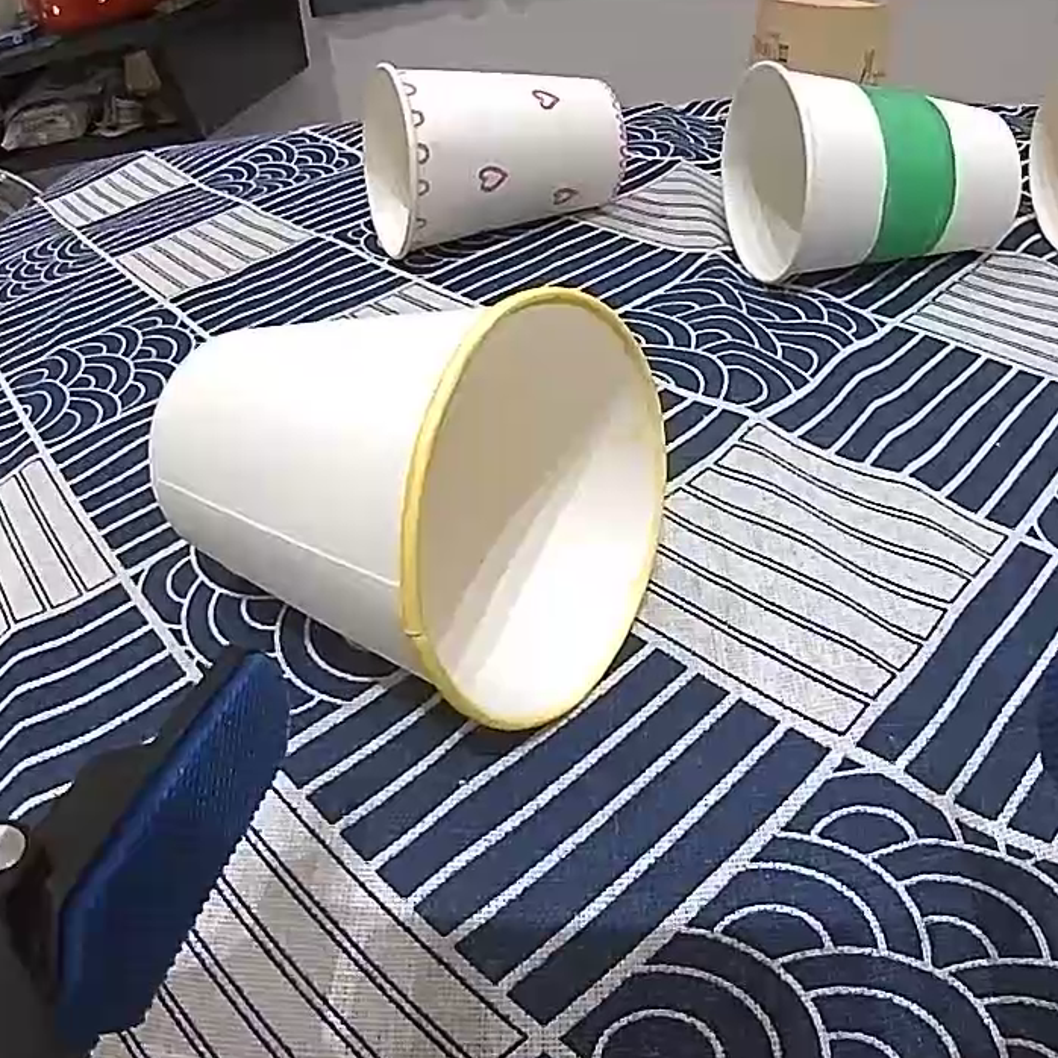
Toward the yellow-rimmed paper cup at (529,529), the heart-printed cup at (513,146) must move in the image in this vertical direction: down.
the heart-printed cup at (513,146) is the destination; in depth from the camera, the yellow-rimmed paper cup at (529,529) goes farther
